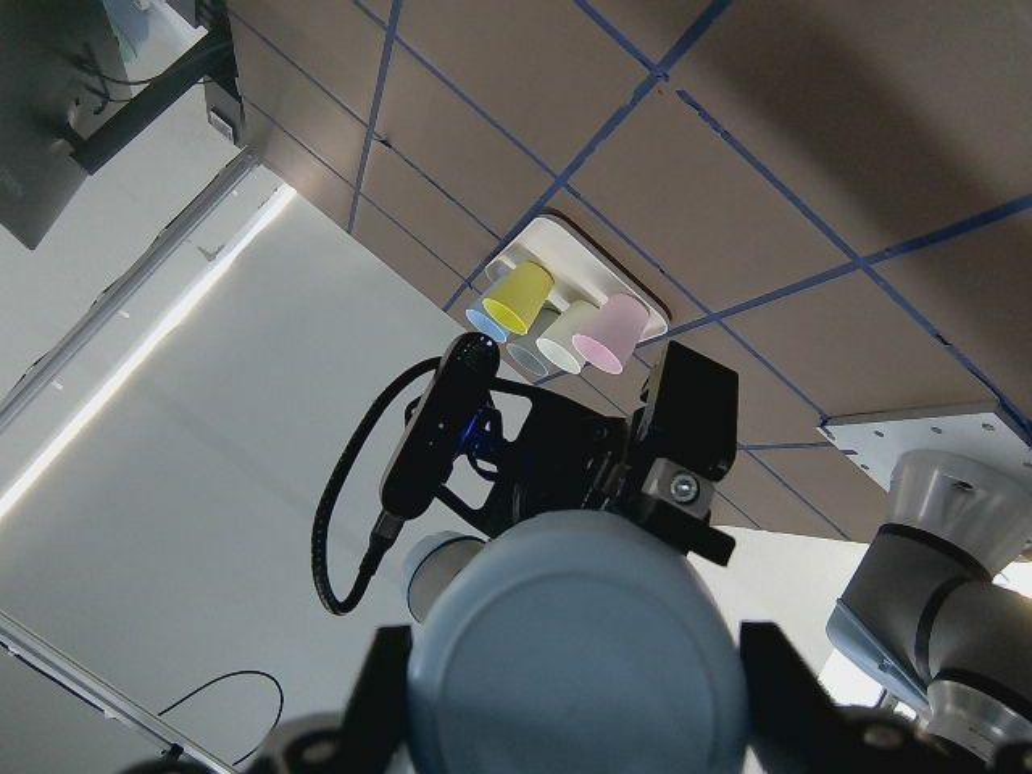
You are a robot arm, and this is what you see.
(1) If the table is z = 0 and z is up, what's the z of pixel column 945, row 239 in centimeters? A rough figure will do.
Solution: Its height is 0 cm.
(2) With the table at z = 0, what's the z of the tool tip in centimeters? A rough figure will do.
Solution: The drop is 42 cm.
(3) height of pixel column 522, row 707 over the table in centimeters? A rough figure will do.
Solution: Its height is 43 cm.
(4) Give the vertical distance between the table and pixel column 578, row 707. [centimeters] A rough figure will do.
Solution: Its height is 42 cm.
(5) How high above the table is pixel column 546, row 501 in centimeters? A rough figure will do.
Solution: Its height is 37 cm.
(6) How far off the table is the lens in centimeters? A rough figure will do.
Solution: The camera is at 42 cm.
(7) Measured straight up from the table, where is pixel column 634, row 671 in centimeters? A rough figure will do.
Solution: It's 41 cm up.
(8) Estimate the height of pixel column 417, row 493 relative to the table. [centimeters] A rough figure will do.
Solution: It's 40 cm up.
